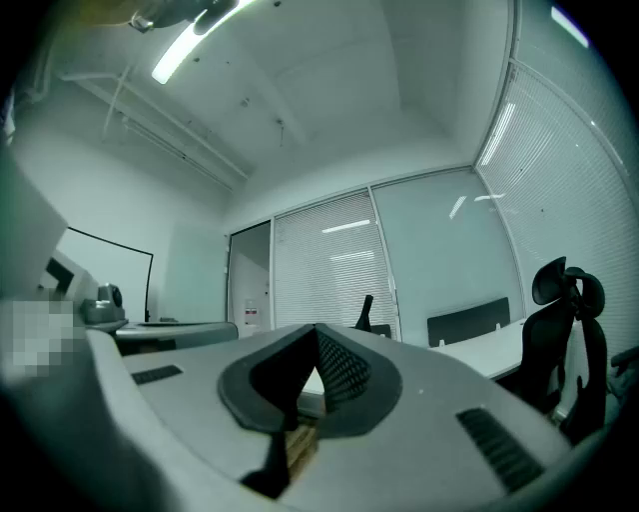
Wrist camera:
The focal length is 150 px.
Length of the straight line joining the point at (391, 275) and the point at (260, 258) in feet?
=> 6.5 ft
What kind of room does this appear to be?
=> It looks like an office room with glass partitions and blinds.
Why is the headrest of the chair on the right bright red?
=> It isn't red; it's black
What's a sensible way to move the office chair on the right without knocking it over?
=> Hold the backrest and roll it gently
